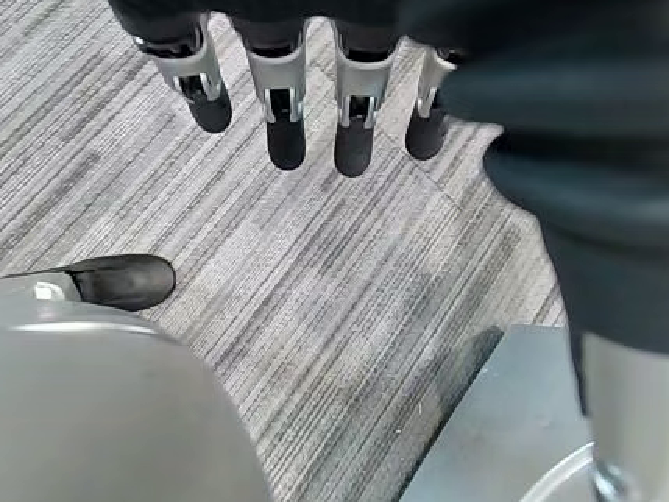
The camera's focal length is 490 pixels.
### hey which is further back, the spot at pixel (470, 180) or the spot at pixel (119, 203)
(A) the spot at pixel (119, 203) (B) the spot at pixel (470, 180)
B

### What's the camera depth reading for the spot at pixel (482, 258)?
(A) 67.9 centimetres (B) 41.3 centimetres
A

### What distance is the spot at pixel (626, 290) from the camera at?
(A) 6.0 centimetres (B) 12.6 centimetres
A

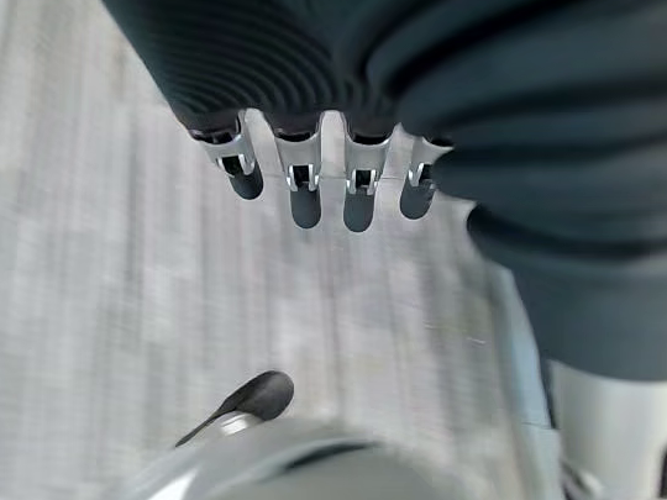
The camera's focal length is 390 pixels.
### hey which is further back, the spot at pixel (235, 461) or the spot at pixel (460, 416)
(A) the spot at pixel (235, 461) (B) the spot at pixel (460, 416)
B

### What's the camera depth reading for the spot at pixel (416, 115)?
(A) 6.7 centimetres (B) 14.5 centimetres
A

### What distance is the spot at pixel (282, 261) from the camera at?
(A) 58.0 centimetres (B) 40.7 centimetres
A

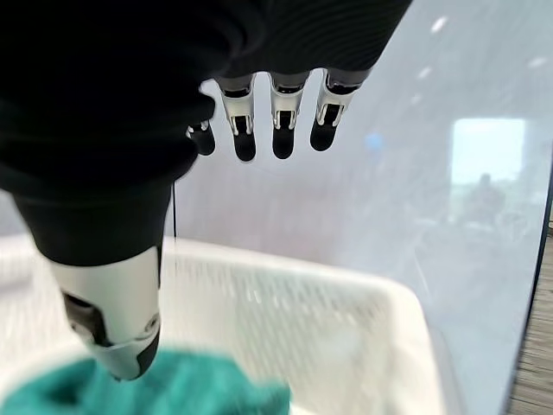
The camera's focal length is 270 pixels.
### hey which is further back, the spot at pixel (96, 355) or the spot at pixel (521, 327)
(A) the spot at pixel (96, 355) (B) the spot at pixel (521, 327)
B

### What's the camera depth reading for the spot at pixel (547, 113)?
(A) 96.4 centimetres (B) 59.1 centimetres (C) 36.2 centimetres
C

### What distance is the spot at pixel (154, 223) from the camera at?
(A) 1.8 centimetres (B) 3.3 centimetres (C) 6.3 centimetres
C

